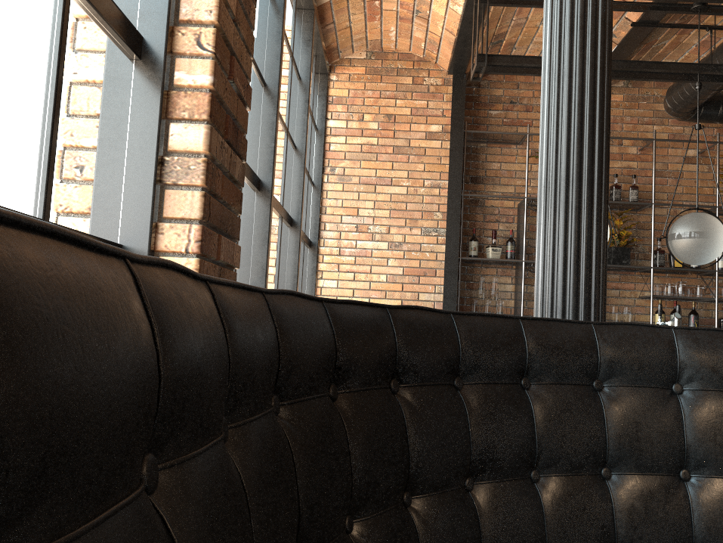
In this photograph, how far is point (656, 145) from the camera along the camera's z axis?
633cm

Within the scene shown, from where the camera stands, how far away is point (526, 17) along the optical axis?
208 inches

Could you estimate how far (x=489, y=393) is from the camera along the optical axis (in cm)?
123

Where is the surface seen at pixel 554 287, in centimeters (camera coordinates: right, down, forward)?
(54, 5, 189)

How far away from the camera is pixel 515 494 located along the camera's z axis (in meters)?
1.21

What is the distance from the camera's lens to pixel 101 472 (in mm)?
296

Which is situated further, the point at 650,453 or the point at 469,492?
the point at 650,453

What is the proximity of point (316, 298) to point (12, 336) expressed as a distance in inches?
27.2

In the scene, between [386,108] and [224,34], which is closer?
[224,34]

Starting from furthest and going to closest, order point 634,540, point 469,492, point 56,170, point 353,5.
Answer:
point 353,5 > point 56,170 > point 634,540 > point 469,492

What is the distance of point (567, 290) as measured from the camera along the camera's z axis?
187 cm

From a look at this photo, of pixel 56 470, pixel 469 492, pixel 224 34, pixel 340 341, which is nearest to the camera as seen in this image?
pixel 56 470

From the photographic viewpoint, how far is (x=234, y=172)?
208 centimetres

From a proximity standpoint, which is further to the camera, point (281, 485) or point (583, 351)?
point (583, 351)

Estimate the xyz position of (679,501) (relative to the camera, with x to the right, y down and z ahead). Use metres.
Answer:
(0.63, 0.46, 1.33)

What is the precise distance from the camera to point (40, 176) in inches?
52.6

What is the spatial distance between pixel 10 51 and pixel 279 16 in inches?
100.0

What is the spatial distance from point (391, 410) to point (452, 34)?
482 cm

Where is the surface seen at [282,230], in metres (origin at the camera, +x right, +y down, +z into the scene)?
(-0.52, -0.27, 4.40)

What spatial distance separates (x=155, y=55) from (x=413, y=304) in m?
4.31

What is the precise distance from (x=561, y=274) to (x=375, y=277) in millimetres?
4062

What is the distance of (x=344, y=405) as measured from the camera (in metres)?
0.94

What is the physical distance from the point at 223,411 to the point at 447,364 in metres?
0.70
